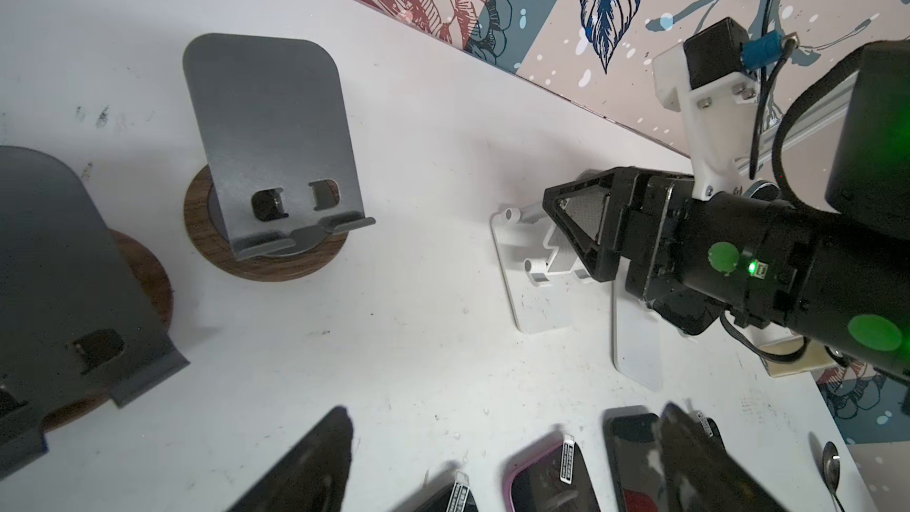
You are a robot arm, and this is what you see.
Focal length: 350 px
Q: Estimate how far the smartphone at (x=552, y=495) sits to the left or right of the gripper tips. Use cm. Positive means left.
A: -3.5
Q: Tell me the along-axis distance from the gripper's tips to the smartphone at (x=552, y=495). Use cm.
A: 7.6
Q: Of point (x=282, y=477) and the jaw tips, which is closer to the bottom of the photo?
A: point (x=282, y=477)
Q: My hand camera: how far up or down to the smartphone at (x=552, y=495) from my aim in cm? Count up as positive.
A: -18.5
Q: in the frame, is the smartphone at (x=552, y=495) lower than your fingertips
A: yes
